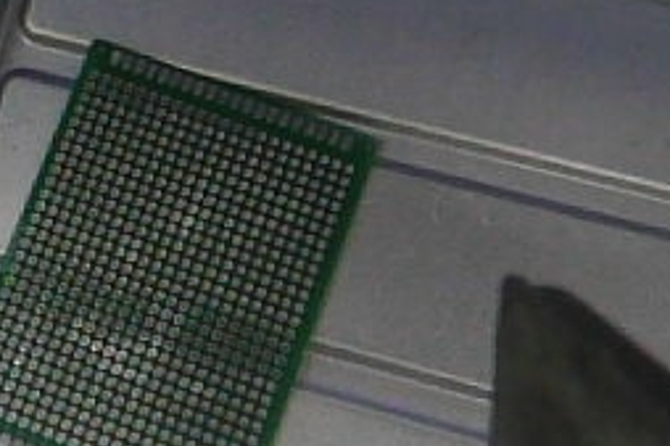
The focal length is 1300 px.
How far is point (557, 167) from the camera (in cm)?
24.7
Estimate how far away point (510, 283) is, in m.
0.243
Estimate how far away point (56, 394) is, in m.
0.245
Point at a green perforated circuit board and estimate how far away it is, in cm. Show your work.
Pixel: (151, 310)
Endpoints: (16, 230), (305, 346)
Apparent span = sqrt((305 - 16)^2 + (346 - 230)^2) = 311 px
Actual span: about 5.9 cm
Depth = focal length * actual span / apparent span = 1300 * 5.9 / 311 = 24.7 cm
